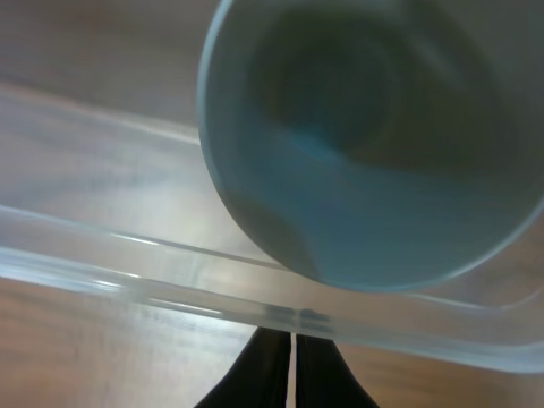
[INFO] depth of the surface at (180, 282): 190 millimetres
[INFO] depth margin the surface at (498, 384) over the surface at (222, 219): 36 millimetres
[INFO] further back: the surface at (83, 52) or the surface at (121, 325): the surface at (121, 325)
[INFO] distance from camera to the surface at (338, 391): 61 millimetres
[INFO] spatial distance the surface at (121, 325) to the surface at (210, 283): 55 millimetres
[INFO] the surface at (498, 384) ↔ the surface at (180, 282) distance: 195 millimetres
